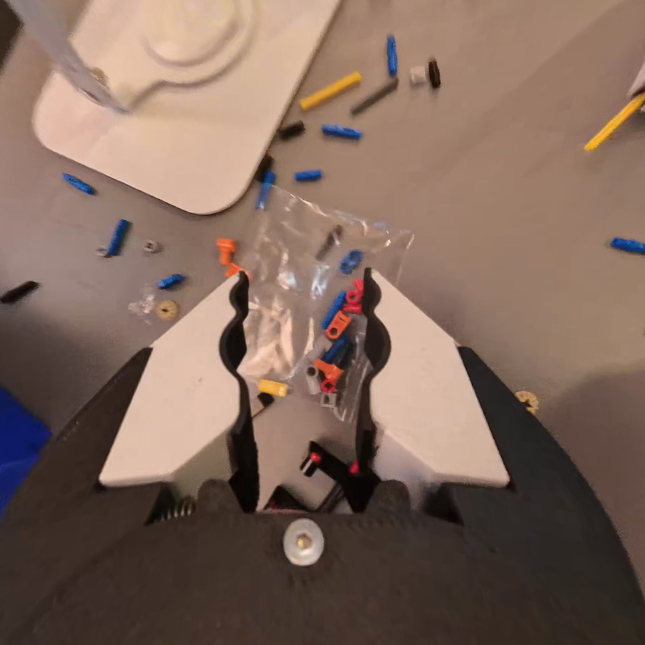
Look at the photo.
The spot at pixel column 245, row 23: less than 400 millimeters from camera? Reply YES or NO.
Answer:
YES
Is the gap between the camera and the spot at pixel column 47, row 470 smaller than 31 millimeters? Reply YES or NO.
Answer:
NO
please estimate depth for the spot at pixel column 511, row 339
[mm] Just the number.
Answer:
184
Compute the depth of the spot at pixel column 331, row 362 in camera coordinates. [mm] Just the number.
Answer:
189
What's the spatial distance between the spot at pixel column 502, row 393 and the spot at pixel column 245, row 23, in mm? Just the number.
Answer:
256
